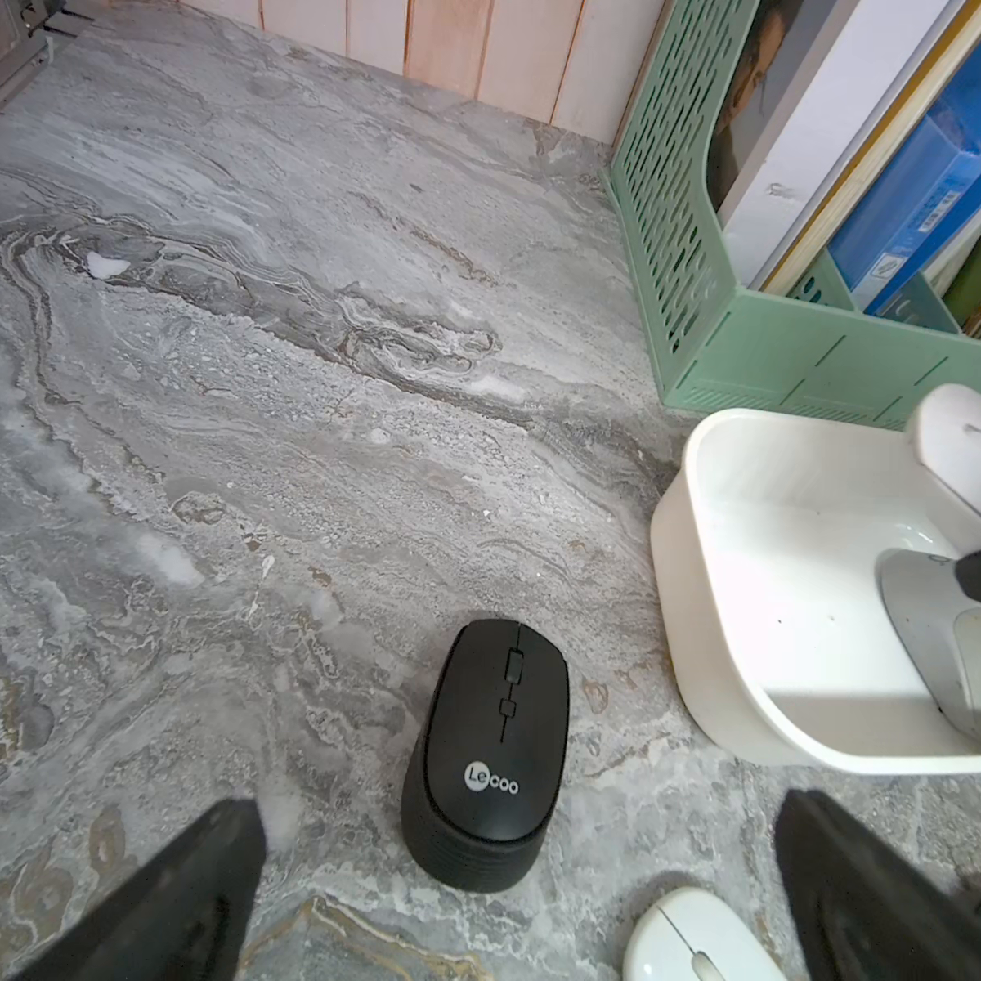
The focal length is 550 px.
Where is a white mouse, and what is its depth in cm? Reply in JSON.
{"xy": [693, 942], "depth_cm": 20.2}
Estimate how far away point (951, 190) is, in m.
0.28
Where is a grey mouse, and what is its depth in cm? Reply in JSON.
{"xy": [977, 656], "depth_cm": 28.2}
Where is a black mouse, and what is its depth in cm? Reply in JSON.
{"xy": [481, 785], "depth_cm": 19.7}
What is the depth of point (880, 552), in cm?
34.3
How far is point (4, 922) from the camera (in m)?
0.17
